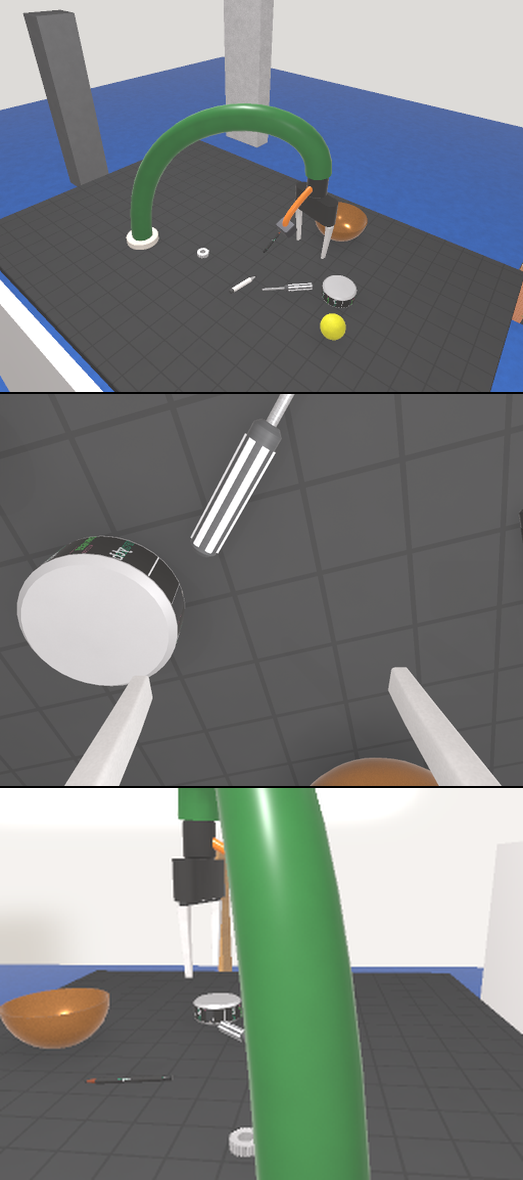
What's the distance to the screwdriver seen at (239, 481) from the camera position?
A) 9.3 cm
B) 18.7 cm
Answer: B)
Camera distance of pixel (399, 717)?
A) 60.2 cm
B) 6.6 cm
C) 13.8 cm
D) 28.8 cm
Answer: D)
What's the depth of the can seen at (102, 611) in this frame?
A) 19.7 cm
B) 32.0 cm
Answer: A)
Say whether pixel (71, 737) is located less than 10 cm from the camera that shot this.
A) Yes
B) No
Answer: B)
So how far away from us is pixel (398, 415) in this picture?
A) 19.0 cm
B) 9.0 cm
C) 4.3 cm
D) 40.2 cm
Answer: A)
Which is further off, pixel (92, 694) or pixel (101, 495)?
A) pixel (101, 495)
B) pixel (92, 694)
Answer: B)
More than 8 cm between the camera and pixel (126, 610)?
A) No
B) Yes
Answer: B)
